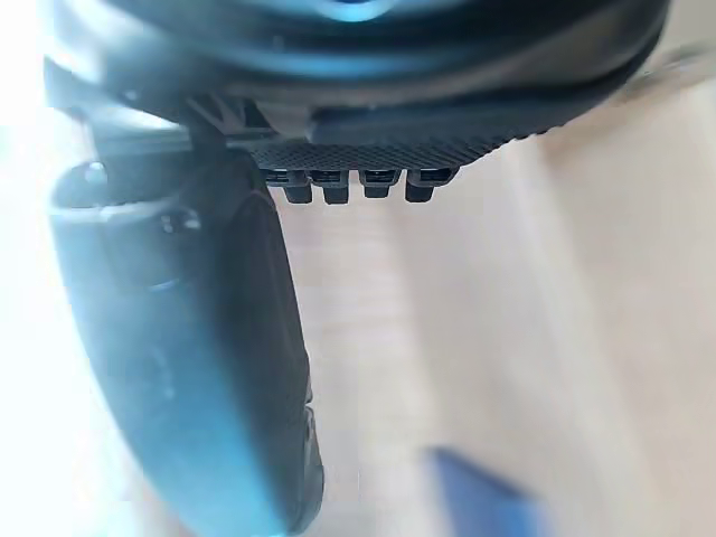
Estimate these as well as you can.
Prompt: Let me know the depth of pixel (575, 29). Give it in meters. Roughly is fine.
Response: 0.04 meters.

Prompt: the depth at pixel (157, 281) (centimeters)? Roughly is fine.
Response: 4 centimeters.

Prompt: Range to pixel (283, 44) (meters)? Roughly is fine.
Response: 0.04 meters.

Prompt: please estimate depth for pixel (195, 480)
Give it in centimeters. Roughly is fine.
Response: 6 centimeters.

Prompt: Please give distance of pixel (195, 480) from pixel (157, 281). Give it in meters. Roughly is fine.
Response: 0.04 meters.

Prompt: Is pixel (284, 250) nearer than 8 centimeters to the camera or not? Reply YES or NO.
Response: YES.

